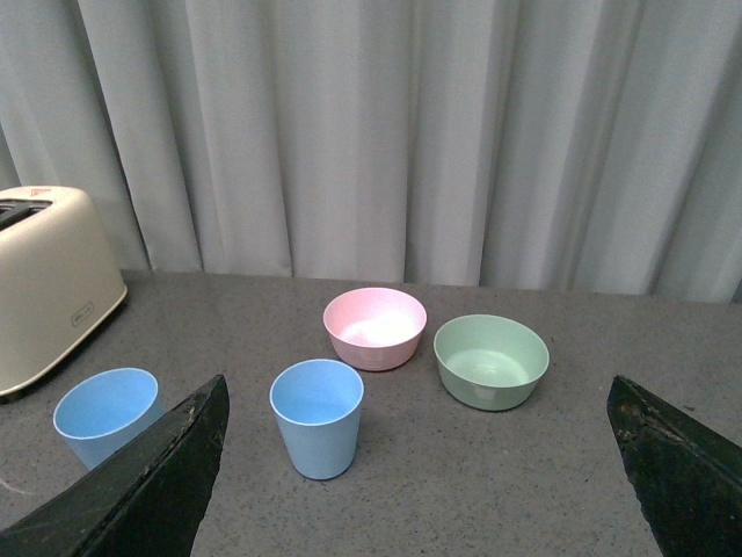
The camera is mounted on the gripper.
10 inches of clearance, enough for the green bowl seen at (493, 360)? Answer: yes
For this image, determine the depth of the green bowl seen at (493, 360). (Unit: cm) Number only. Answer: 53.4
